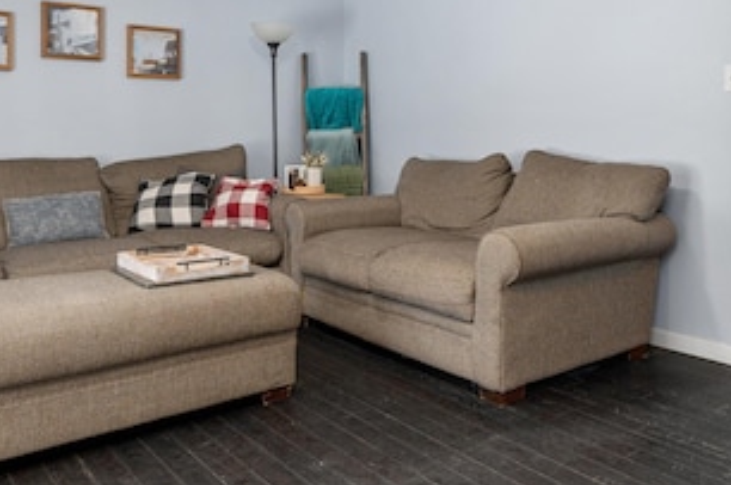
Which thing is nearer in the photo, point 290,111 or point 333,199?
point 333,199

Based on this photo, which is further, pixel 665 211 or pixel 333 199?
pixel 333 199

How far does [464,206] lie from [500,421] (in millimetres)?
1469

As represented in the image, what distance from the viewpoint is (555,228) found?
2.79 meters

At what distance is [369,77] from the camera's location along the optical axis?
5.31 meters

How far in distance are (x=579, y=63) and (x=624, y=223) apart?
1112mm

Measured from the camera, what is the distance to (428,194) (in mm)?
4118

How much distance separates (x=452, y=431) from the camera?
8.65 feet

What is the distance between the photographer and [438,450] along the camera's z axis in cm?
249

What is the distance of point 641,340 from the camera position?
10.8 feet

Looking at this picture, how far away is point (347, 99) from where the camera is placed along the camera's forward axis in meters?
5.19

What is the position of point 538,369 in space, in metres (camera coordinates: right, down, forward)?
(0.68, 0.48, 2.88)

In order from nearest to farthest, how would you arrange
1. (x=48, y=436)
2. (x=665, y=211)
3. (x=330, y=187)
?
1. (x=48, y=436)
2. (x=665, y=211)
3. (x=330, y=187)

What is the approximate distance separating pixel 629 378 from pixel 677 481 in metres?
0.92

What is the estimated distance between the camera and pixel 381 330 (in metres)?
3.38

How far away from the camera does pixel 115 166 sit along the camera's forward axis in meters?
4.45

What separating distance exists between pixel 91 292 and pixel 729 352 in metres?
2.58

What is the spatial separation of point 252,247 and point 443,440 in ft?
5.83

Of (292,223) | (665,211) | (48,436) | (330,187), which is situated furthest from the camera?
(330,187)

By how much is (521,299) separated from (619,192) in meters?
0.78

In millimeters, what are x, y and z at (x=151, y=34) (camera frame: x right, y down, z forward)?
(-1341, -1331, 4677)

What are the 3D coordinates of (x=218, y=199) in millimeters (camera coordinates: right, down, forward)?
(-833, -268, 4359)
